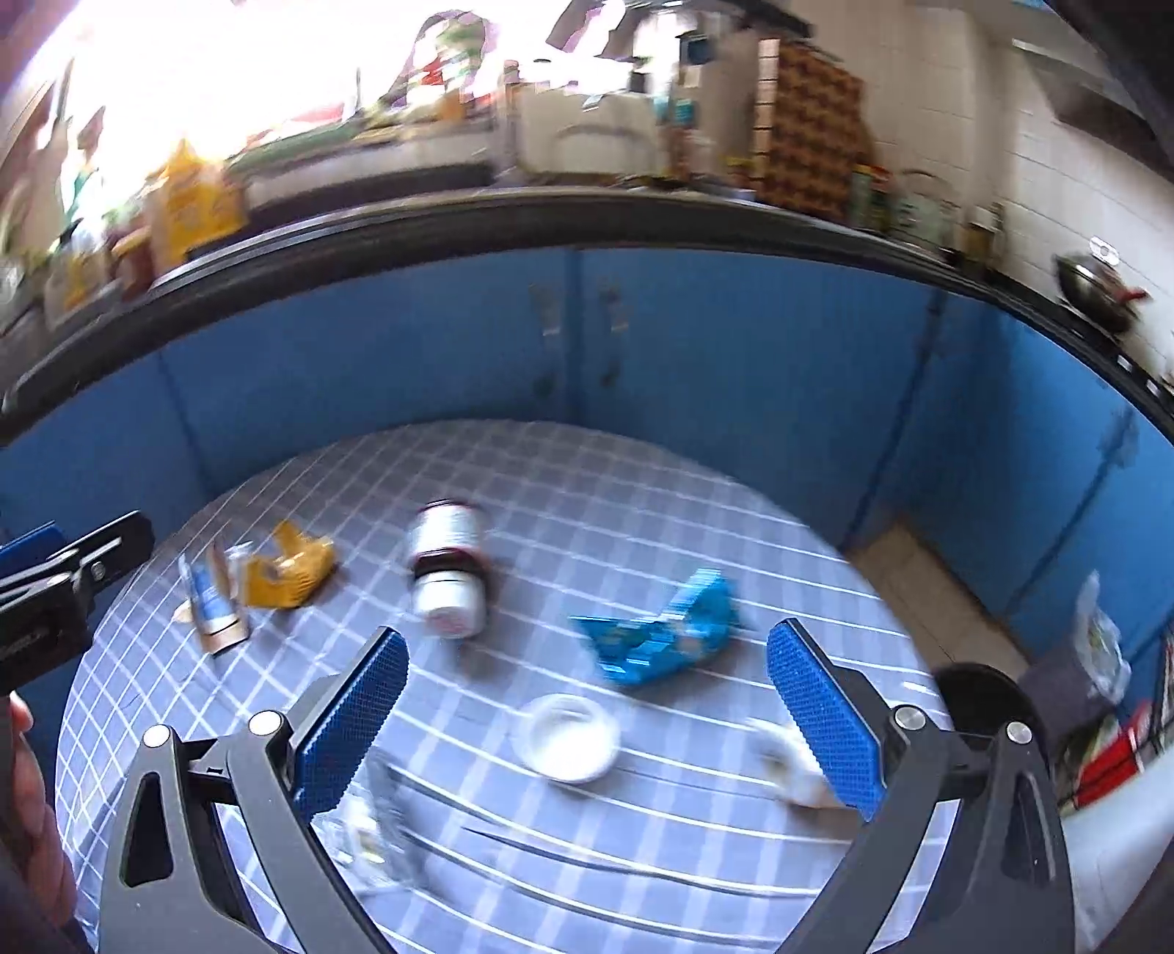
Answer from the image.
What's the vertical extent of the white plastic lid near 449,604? 3.6 centimetres
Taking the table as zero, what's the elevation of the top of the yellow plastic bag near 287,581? 3.5 centimetres
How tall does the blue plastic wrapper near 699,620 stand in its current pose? 3.2 centimetres
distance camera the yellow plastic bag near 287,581 22.4 centimetres
